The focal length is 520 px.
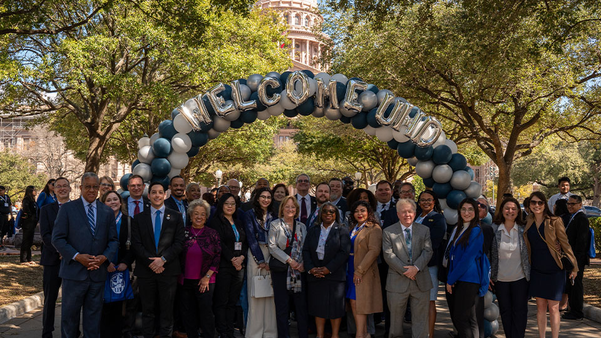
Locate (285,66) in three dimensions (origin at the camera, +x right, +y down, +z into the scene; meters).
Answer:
(-0.73, -5.11, 25.66)

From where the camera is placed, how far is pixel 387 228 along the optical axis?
265 inches

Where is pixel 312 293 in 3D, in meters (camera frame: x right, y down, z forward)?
(0.16, 1.66, 6.89)

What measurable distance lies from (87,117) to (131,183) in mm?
12848

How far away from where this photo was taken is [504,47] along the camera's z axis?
38.4 ft

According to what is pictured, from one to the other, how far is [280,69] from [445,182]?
17883mm

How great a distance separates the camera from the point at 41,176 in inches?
2122

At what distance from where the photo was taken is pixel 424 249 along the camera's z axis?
6605 millimetres

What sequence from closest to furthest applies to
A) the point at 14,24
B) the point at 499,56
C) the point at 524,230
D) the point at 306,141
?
the point at 524,230 → the point at 14,24 → the point at 499,56 → the point at 306,141

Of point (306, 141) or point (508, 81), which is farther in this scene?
point (306, 141)

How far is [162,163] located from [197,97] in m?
1.21

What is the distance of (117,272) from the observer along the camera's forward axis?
6.30 metres

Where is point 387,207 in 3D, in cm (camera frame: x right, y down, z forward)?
(145, 64, 861)

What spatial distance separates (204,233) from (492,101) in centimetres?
1346

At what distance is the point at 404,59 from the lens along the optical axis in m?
16.1

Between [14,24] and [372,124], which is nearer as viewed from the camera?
[372,124]

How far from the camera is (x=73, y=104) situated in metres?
18.3

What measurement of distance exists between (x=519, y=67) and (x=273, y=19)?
2098 cm

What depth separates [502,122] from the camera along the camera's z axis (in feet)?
64.3

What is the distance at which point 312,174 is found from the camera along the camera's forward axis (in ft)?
168

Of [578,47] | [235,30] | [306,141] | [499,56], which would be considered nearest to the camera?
[499,56]

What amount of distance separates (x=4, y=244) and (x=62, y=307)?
43.9ft

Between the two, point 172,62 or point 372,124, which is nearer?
point 372,124
